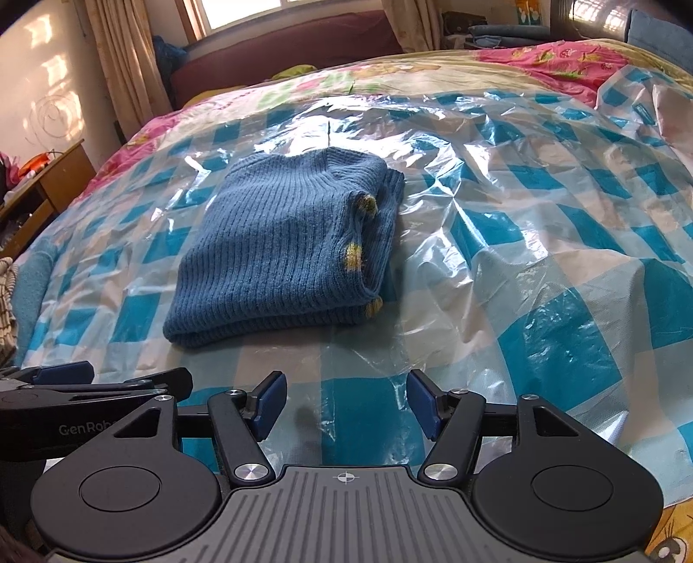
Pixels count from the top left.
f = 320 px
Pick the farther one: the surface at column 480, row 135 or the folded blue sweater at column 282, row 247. the surface at column 480, row 135
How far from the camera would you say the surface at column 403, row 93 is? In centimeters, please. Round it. 55 cm
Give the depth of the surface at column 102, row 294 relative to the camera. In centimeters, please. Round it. 30 cm
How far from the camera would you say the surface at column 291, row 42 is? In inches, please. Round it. 62 in
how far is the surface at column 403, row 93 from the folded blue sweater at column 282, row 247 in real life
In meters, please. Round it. 0.54 m
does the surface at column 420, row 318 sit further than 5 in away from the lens yep
